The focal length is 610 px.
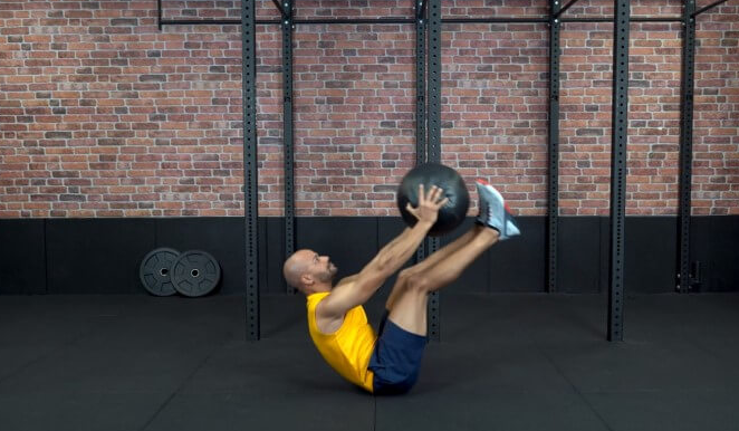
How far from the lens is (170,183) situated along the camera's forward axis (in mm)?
6069

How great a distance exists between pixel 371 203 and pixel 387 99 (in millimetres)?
1010

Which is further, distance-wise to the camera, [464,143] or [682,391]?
[464,143]

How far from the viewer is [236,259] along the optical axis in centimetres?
607

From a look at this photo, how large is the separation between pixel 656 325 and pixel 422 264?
2.50m

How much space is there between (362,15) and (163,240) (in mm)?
2905

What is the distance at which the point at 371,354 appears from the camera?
3130 millimetres

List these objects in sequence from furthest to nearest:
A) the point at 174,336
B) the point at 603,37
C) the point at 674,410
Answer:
1. the point at 603,37
2. the point at 174,336
3. the point at 674,410

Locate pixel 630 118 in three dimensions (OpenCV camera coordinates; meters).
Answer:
(2.50, -0.93, 5.82)

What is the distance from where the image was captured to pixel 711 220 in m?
5.80

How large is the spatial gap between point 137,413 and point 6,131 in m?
4.20

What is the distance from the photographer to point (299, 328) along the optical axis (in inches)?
186

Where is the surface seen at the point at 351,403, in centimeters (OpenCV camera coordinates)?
(-9, 97, 316)

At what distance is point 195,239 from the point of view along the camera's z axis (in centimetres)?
608

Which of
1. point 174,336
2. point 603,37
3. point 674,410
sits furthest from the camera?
point 603,37

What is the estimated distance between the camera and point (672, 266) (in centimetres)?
585

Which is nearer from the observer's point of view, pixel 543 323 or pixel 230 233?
pixel 543 323

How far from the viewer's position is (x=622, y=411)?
2999 mm

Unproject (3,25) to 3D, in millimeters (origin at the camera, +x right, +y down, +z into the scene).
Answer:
(-3476, -1812, 5999)

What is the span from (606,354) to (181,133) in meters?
4.30

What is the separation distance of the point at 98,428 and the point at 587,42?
5.13 m

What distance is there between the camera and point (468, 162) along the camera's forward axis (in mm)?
5902

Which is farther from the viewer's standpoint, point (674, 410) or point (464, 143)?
point (464, 143)
